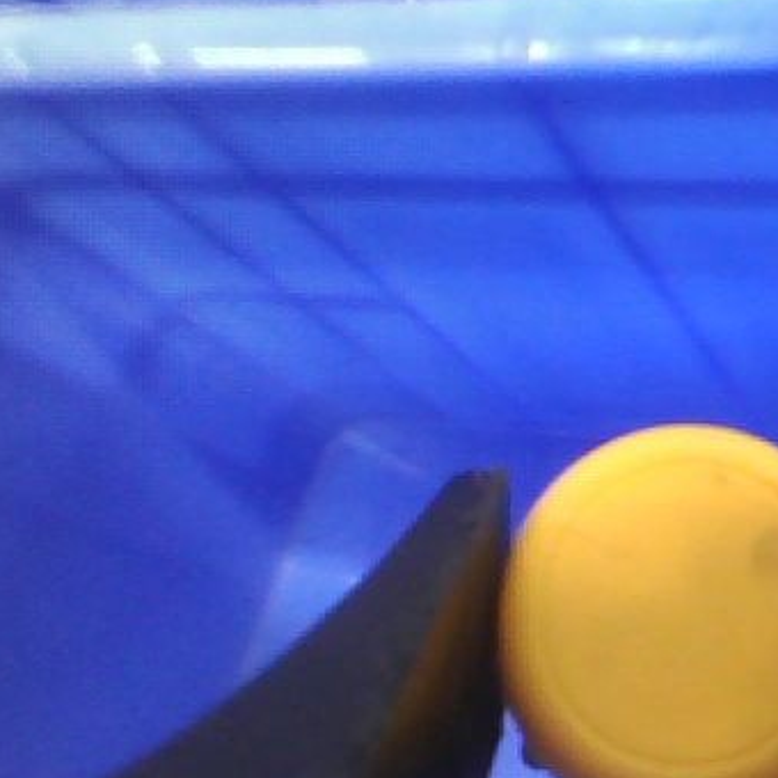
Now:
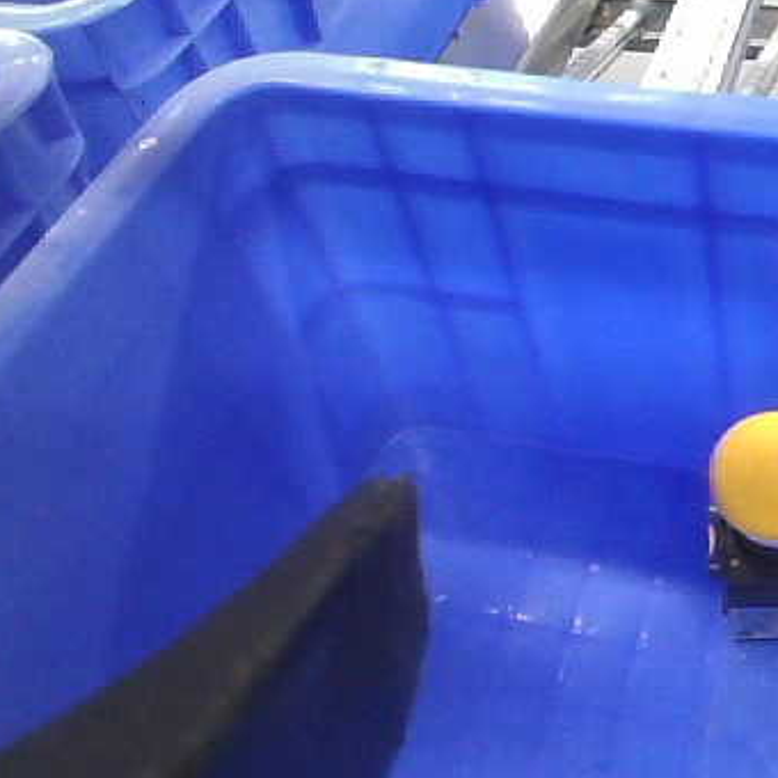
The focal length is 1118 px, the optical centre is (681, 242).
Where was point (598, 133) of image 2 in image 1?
[370, 97]
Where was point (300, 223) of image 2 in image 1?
[61, 246]
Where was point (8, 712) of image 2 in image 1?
out of view
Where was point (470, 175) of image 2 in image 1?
[232, 169]
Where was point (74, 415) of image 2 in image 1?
out of view
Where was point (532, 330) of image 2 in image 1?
[435, 326]
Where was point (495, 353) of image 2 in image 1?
[406, 350]
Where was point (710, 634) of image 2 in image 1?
hidden
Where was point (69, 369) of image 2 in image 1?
out of view
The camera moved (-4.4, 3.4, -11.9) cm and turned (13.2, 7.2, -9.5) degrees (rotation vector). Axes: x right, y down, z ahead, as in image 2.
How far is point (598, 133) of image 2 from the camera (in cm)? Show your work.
Same point in image 1: (370, 97)
Lens distortion: small
Without the rotation = (370, 97) rotated by (-13.2, -7.2, 9.5) degrees = (224, 291)
Disparity in x = 224 - 598 = -374 px
Pixels from centre = 224 - 681 = -457 px
Depth = (focal length · move right - pixels from centre · move ahead) / disparity = (1118 · (-4.4) - (-457) · (-11.9)) / (-374) = (-4919.2 - 5438.3) / (-374) = -10357.5 / (-374) = 27.7 cm
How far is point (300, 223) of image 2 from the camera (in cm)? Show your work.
Same point in image 1: (61, 246)
Lens distortion: small
Without the rotation = (61, 246) rotated by (-13.2, -7.2, 9.5) degrees = (-164, 392)
Disparity in x = -164 - 300 = -464 px
Pixels from centre = -164 - 681 = -845 px
Depth = (focal length · move right - pixels from centre · move ahead) / disparity = (1118 · (-4.4) - (-845) · (-11.9)) / (-464) = (-4919.2 - 10055.5) / (-464) = -14974.7 / (-464) = 32.3 cm
